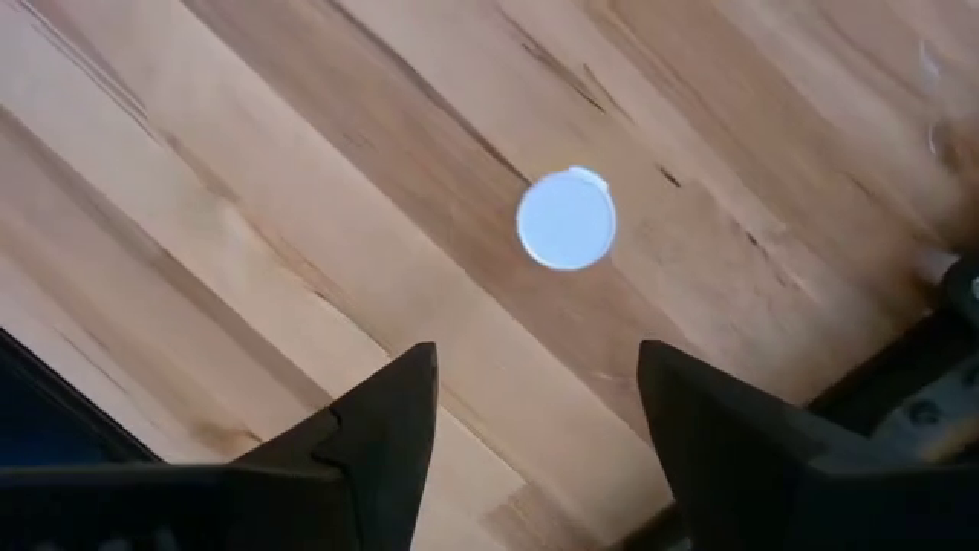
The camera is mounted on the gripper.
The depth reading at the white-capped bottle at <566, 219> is one hundred thirty-three millimetres.
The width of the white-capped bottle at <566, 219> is twenty-six millimetres.
